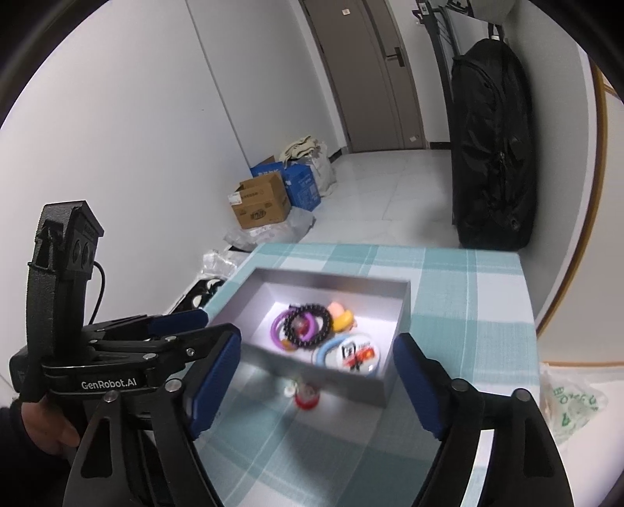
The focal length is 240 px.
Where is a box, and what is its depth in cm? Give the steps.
Position in the image: (261, 201)
Edge pixels: (234, 210), (286, 193)
Apparent size = √((286 - 234)² + (210 - 193)²) = 55 px
True size ≈ 28.5 cm
Depth = focal length · true size / apparent size = 240 · 28.5 / 55 = 124.4 cm
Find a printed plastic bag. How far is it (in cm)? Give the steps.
Position in the image: (289, 231)
Edge pixels: (234, 246), (314, 218)
Apparent size = √((314 - 234)² + (246 - 218)²) = 85 px
True size ≈ 45.8 cm
Depth = focal length · true size / apparent size = 240 · 45.8 / 85 = 129.3 cm
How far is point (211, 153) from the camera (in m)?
1.072
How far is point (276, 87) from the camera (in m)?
1.398
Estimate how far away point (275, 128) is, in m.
1.486
